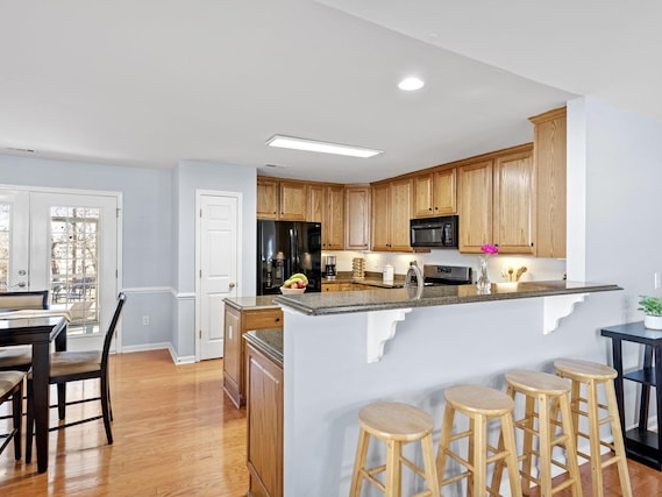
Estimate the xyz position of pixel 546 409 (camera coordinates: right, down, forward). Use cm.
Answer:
(98, 73, 175)

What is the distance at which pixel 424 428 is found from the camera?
4.56 feet

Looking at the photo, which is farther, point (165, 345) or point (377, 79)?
point (165, 345)

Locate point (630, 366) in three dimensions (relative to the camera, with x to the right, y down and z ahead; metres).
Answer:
(2.08, 0.82, 2.69)

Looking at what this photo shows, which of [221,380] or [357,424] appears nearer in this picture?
[357,424]

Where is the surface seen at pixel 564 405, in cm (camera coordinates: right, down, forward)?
(111, 74, 182)

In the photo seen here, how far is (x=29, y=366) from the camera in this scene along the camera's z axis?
2.66 m

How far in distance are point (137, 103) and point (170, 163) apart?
6.72 feet

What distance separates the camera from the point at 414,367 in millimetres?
1788

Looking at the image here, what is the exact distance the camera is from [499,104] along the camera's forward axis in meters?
2.51

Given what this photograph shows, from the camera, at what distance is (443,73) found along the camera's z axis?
6.78ft

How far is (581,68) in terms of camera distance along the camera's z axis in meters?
2.01

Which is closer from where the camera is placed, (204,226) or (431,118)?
(431,118)

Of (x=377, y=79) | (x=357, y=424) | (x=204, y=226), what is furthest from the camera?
(x=204, y=226)

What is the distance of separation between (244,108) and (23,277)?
358cm

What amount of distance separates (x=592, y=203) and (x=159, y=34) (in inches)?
102

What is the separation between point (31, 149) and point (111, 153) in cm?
75

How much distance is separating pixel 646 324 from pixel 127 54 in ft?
11.4

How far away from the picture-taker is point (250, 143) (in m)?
3.56

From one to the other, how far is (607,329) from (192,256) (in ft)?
12.9

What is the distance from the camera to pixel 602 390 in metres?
2.47

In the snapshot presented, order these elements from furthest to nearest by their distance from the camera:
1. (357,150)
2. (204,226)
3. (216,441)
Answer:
(204,226), (357,150), (216,441)

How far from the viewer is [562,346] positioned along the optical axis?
2.33 metres
